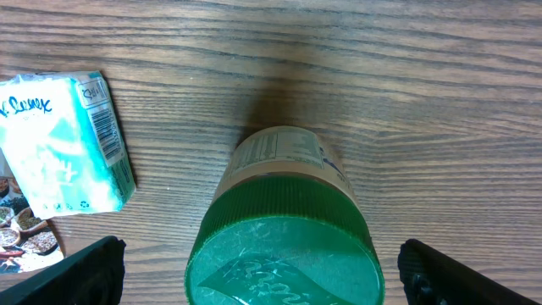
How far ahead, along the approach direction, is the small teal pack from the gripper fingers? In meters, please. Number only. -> 0.053
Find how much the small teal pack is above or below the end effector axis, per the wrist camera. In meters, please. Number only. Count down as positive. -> -0.021
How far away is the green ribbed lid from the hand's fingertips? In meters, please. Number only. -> 0.017
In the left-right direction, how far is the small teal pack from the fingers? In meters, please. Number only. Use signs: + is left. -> 0.103
